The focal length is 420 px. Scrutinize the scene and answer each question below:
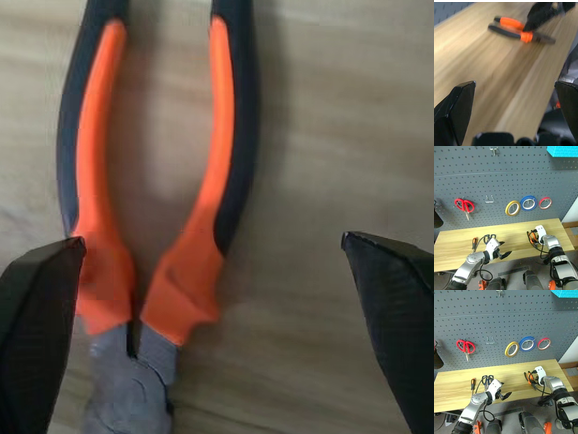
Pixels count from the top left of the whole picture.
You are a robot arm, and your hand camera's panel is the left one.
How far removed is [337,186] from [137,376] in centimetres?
7.8

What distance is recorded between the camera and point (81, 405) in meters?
0.12

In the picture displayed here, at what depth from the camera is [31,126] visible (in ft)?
0.42

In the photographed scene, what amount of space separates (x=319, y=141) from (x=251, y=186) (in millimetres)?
28

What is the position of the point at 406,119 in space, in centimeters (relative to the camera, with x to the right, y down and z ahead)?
(5.6, -2.9, 13.0)

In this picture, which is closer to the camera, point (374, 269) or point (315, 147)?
point (374, 269)

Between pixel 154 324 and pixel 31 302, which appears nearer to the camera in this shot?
pixel 31 302

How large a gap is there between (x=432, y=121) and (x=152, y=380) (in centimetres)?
10.9

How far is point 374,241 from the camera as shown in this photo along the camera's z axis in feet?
0.31

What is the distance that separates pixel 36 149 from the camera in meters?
0.13

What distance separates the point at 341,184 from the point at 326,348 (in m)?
0.05

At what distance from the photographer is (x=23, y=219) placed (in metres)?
0.13

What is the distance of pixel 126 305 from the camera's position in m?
0.11

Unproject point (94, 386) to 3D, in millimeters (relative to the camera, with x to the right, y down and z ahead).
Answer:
(-32, 44, 108)

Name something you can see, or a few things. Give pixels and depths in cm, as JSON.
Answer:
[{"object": "orange-and-black pliers", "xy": [189, 262], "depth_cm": 11.0}]

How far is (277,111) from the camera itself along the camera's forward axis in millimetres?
130

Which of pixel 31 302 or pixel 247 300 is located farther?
pixel 247 300

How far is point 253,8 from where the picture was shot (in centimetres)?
12.2
